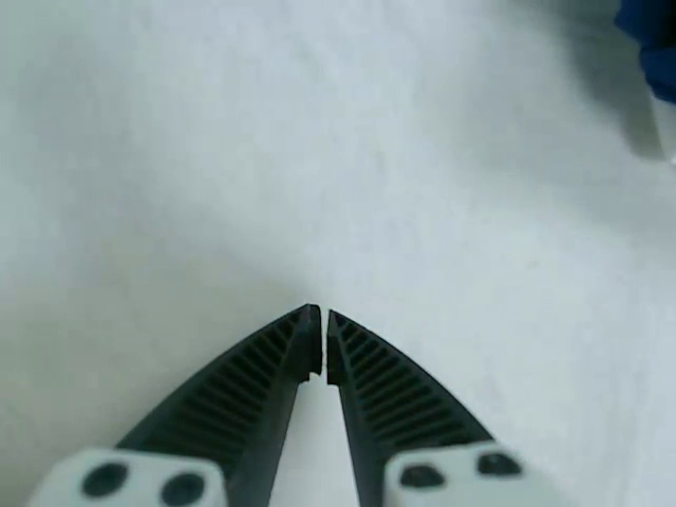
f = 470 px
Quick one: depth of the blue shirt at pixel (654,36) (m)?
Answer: The camera is 0.130 meters from the blue shirt at pixel (654,36).
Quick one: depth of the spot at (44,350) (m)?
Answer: The camera is 0.134 meters from the spot at (44,350).
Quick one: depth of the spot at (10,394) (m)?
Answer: The camera is 0.132 meters from the spot at (10,394).
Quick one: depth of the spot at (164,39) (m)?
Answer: The camera is 0.146 meters from the spot at (164,39).
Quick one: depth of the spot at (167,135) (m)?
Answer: The camera is 0.142 meters from the spot at (167,135).
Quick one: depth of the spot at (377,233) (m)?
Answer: The camera is 0.142 meters from the spot at (377,233).
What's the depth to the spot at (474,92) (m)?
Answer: The camera is 0.148 meters from the spot at (474,92).
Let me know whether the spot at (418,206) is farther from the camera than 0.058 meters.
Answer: yep
